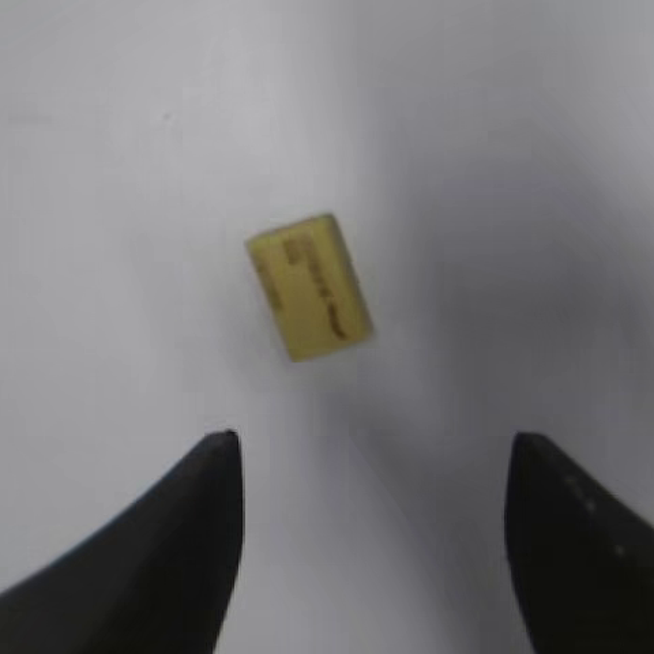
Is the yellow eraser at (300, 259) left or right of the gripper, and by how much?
left by 1.6 cm
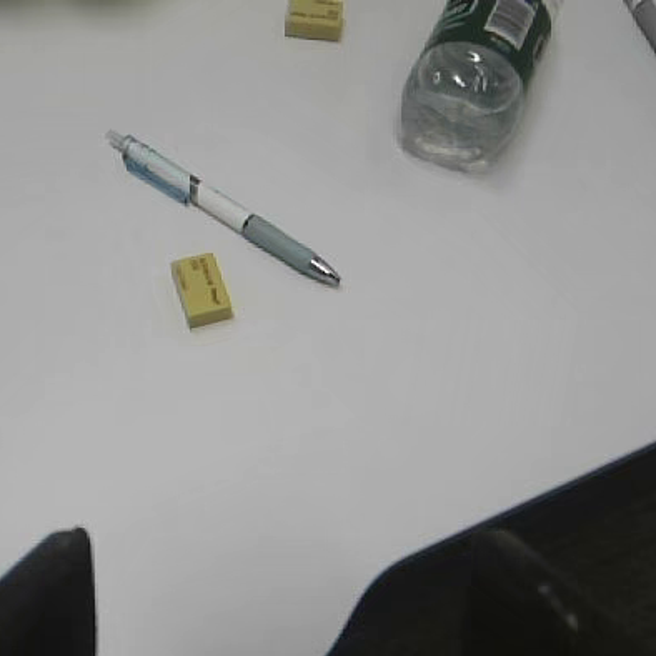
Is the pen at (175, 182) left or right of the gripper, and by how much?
left by 4.6 cm
